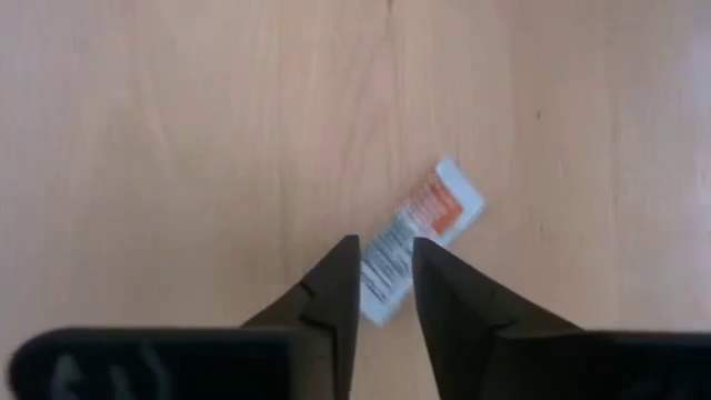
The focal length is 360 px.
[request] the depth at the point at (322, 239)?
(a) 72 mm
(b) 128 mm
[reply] (b)
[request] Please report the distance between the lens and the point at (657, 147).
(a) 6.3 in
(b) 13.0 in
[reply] (a)
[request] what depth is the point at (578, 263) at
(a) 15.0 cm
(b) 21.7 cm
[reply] (a)
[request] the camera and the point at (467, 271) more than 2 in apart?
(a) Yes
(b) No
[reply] (a)
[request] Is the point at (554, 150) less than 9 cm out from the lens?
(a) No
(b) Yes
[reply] (a)
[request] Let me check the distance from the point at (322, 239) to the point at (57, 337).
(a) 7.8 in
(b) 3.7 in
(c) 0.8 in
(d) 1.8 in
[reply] (b)
